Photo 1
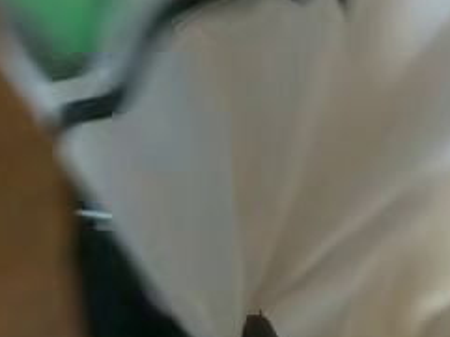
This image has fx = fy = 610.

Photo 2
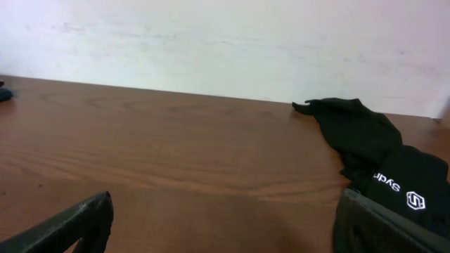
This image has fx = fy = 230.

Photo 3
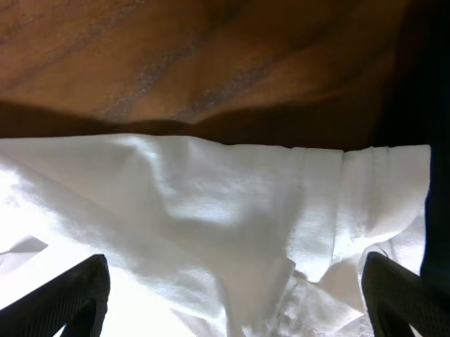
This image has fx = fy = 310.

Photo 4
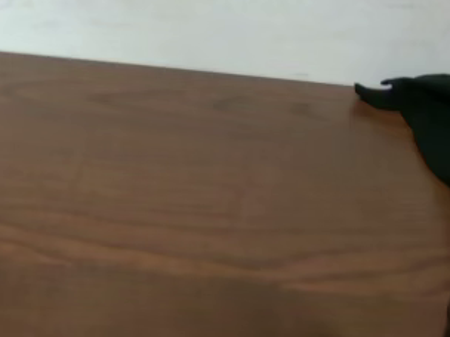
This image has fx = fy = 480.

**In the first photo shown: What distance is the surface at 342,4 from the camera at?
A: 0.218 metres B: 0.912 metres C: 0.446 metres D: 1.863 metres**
A: 0.218 metres

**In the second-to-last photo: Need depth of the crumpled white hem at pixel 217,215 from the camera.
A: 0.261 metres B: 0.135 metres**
B: 0.135 metres

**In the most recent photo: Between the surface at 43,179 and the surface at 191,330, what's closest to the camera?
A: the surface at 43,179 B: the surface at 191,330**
B: the surface at 191,330

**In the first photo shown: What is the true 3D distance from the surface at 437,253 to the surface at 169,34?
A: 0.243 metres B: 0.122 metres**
B: 0.122 metres

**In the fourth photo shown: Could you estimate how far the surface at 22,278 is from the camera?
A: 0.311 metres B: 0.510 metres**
A: 0.311 metres

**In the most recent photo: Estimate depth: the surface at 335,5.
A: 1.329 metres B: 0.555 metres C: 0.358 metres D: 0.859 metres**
B: 0.555 metres

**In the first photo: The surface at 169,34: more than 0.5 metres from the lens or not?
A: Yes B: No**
B: No

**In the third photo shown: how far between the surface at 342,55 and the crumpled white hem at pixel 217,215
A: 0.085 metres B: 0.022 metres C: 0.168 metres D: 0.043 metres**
A: 0.085 metres

